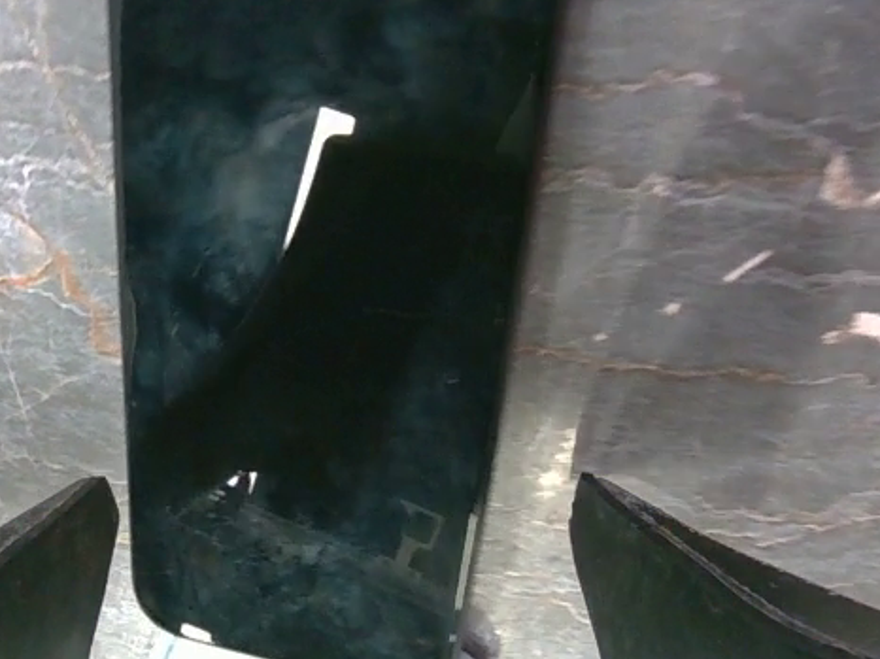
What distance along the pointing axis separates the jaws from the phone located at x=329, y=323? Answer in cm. 1.9 centimeters.
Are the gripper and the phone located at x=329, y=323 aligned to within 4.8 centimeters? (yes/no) yes
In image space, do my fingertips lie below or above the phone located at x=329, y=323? Below.
